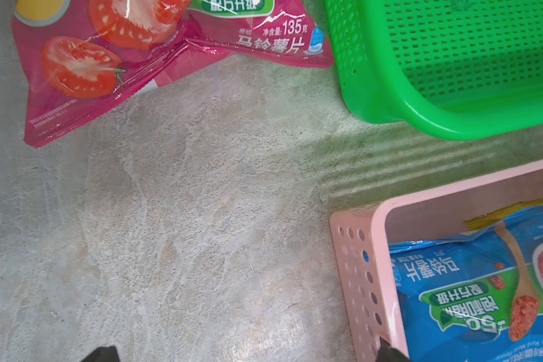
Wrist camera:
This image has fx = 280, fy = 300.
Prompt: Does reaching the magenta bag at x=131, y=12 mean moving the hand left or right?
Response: For the magenta bag at x=131, y=12, it's left.

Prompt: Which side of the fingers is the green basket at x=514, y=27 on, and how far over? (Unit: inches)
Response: Maybe 11.4 in right.

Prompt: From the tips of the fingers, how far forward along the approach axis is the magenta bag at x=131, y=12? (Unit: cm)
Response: Around 10.7 cm forward.

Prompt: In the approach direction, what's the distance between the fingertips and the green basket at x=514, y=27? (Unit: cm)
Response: Estimated 28.7 cm.

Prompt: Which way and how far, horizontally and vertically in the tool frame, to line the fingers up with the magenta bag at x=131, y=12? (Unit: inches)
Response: Move 2.4 in left and 4.1 in up.

